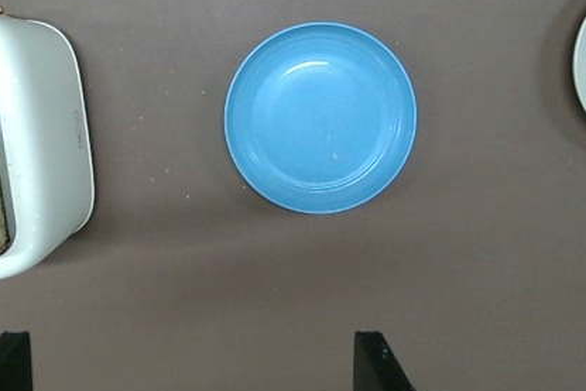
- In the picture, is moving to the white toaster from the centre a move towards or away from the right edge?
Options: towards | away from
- away from
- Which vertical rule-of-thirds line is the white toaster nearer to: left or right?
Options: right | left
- left
